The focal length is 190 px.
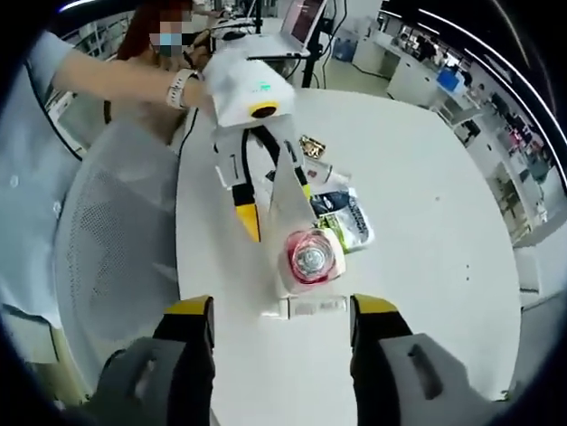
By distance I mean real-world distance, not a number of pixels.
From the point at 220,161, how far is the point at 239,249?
0.471ft

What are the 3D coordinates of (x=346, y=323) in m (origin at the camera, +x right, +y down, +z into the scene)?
(0.095, 0.166, 0.241)

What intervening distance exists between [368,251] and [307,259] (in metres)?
0.221

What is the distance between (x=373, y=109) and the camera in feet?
1.731

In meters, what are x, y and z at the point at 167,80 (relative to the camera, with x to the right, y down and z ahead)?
(-0.149, -0.171, 0.168)

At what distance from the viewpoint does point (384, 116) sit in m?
0.522

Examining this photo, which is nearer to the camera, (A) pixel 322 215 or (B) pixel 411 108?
(A) pixel 322 215

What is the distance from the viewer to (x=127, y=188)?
0.805ft

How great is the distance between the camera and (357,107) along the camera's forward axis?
0.518 metres

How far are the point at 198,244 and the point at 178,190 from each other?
0.119m

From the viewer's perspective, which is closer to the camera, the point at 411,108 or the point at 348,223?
the point at 348,223

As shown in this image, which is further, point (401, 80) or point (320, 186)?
point (401, 80)

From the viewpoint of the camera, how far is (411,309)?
0.252m

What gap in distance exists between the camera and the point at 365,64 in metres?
2.440

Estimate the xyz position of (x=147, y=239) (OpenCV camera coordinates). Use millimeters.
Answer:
(-242, 47, 276)

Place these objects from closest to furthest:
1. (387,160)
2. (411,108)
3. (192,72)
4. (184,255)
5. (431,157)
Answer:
(192,72) < (184,255) < (387,160) < (431,157) < (411,108)

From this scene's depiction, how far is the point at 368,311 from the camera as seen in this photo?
3.41 inches

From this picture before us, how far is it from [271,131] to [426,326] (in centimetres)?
41.6

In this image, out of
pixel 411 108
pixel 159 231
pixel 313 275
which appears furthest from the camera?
pixel 411 108

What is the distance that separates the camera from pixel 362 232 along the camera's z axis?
311 mm

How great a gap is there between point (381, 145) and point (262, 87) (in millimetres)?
421

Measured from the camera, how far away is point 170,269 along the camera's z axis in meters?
0.310

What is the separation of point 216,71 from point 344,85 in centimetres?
275.3
